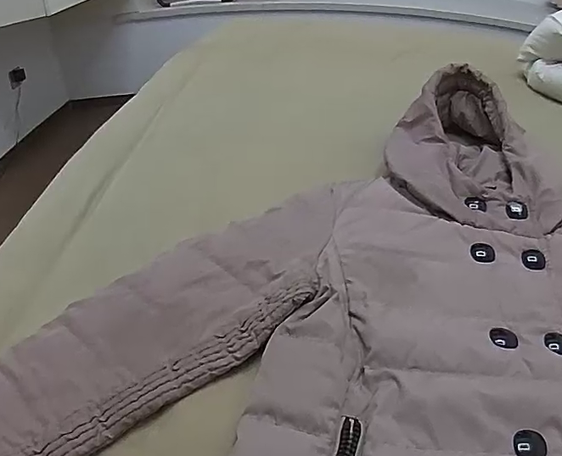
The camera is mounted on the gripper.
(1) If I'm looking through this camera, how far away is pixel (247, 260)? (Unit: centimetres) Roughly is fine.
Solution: By my estimate, pixel (247, 260) is 63 cm from the camera.
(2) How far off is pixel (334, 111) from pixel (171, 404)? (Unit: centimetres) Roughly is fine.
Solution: distance from pixel (171, 404) to pixel (334, 111) is roughly 86 cm
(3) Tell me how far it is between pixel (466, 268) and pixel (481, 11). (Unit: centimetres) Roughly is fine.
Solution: A straight line from pixel (466, 268) to pixel (481, 11) would be 265 cm long.
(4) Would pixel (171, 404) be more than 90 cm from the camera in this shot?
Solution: No.
